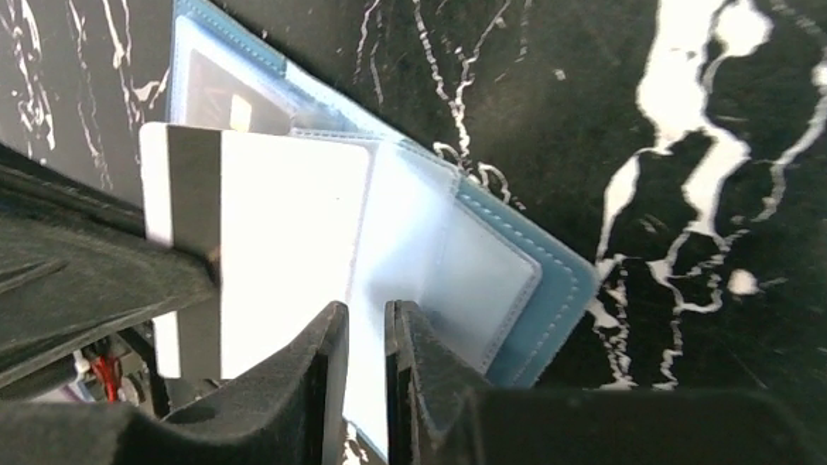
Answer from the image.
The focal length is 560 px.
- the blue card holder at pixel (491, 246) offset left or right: 0.030 metres to the right
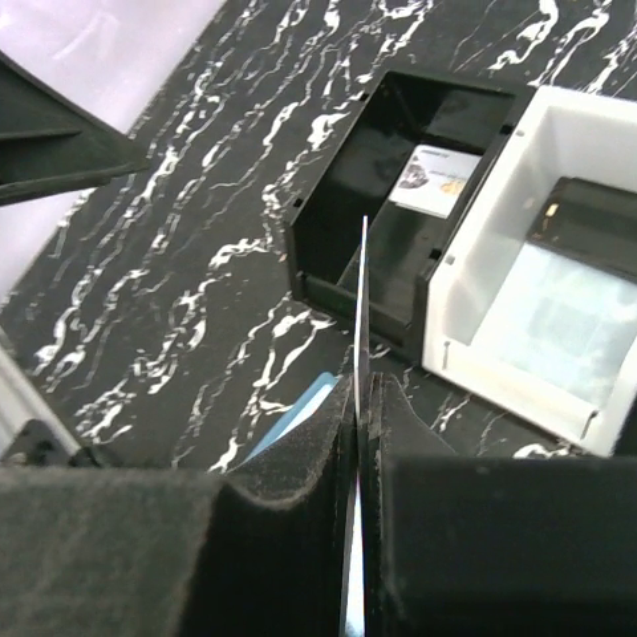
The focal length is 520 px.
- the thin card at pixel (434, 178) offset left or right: 0.046 metres to the right
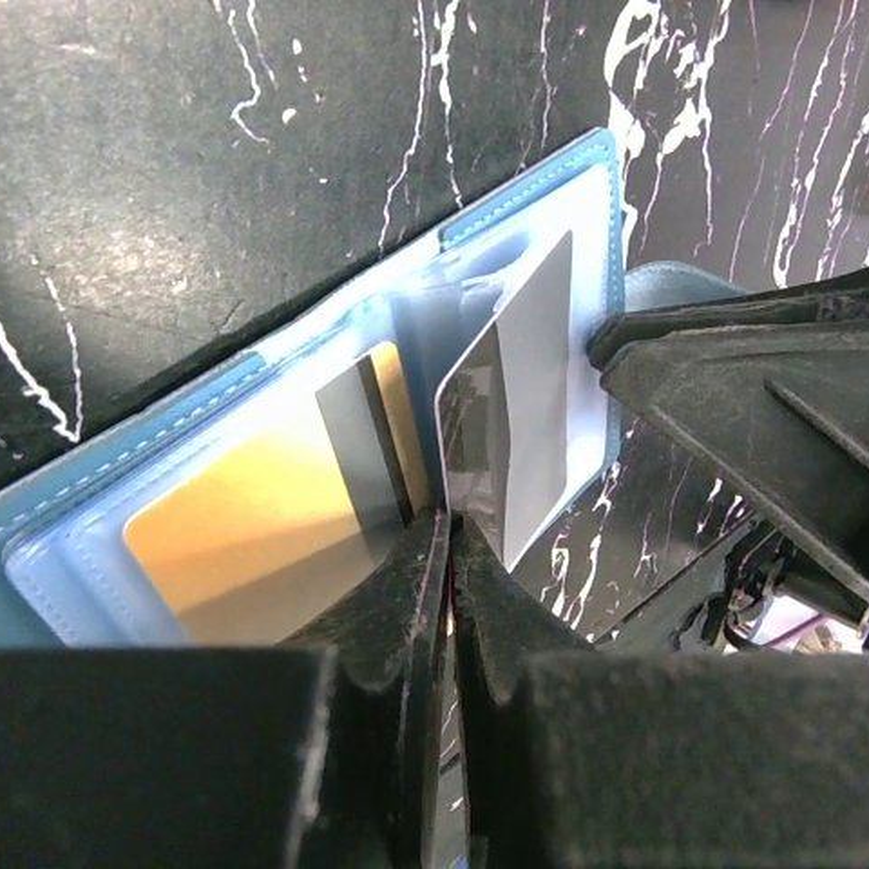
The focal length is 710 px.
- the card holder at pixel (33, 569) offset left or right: 0.053 metres to the left
